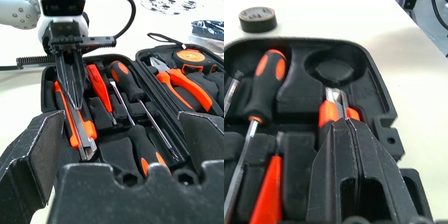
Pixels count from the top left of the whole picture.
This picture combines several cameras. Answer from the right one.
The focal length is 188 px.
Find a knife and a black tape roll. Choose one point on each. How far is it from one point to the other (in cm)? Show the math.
Knife: at (330, 108), depth ≈ 12.4 cm
Black tape roll: at (258, 19), depth ≈ 24.8 cm
Gap in the image plane ≈ 15.8 cm
Depth gap = 24.8 - 12.4 = 12.4 cm
Total distance = sqrt(gap in the image plane^2 + depth gap^2) = sqrt(15.8^2 + 12.4^2) = 20.1 cm
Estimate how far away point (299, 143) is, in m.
0.115
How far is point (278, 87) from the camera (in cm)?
15.1
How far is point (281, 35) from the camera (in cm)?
24.9
